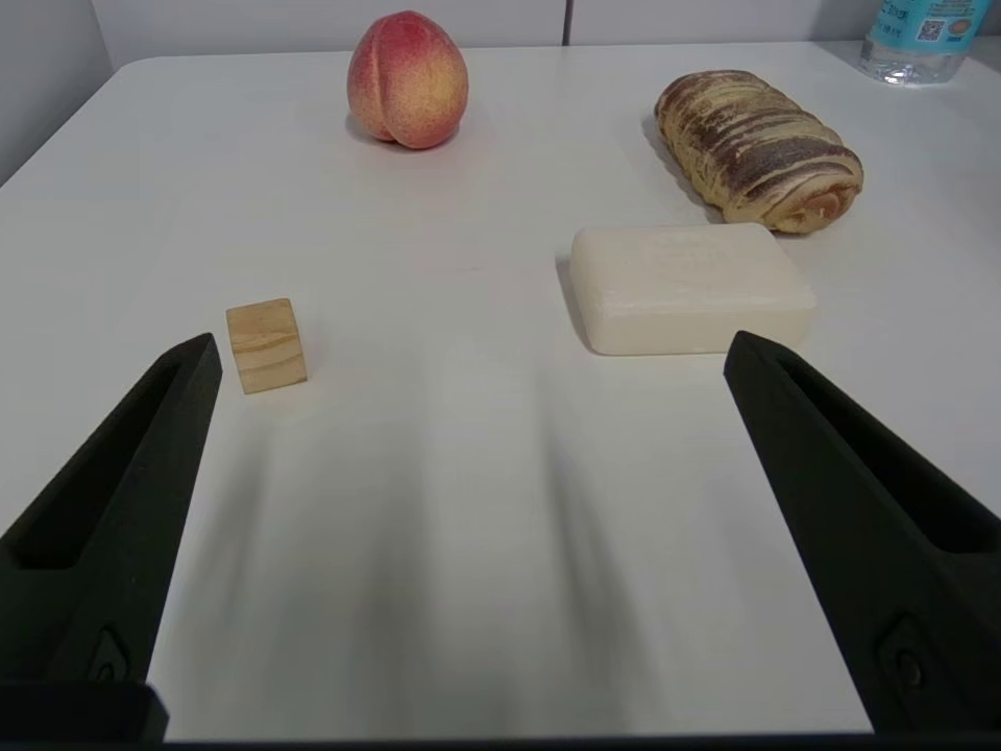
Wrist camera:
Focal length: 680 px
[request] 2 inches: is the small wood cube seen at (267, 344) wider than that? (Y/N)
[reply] N
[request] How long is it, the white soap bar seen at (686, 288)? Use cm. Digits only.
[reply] 9
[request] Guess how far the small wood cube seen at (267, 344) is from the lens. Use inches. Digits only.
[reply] 10
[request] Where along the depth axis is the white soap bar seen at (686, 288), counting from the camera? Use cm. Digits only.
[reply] 26
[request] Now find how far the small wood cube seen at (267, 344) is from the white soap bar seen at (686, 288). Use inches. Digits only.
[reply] 6
